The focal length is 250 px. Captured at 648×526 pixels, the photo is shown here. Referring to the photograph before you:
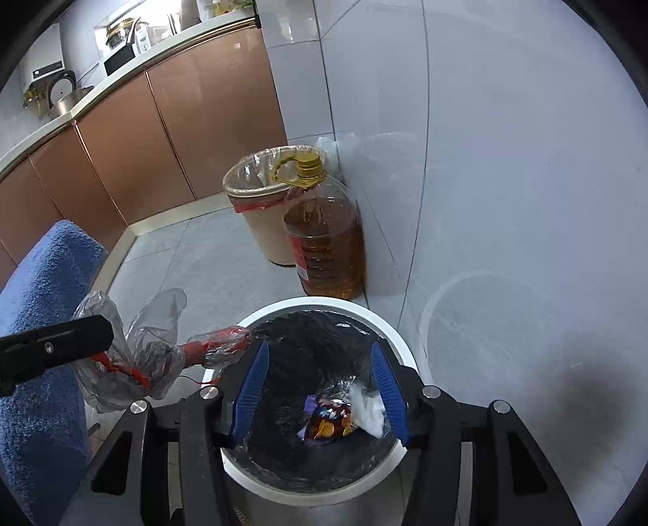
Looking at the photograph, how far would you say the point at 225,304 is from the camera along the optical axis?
0.677 m

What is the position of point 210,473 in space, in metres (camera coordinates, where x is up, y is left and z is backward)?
(-0.045, 0.026, -0.041)

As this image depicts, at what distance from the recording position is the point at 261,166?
2.161 feet

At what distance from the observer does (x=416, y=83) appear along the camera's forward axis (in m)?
0.112

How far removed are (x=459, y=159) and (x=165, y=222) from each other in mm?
1233

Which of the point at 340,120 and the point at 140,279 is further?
the point at 140,279

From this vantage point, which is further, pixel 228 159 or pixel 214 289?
pixel 228 159

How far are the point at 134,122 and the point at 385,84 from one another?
99.8 centimetres

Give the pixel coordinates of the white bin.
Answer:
(395,342)

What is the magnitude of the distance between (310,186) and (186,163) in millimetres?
709

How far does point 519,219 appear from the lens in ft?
0.232

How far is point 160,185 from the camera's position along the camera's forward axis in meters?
0.853

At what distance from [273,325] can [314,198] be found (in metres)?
0.295

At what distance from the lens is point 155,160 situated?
0.761 meters

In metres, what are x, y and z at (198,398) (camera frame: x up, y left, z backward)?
(-0.038, 0.040, -0.068)

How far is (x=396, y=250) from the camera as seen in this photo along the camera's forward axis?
272 millimetres

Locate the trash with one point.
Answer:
(344, 417)

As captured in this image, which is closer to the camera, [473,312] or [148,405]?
[148,405]

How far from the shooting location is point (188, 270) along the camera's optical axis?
792 mm
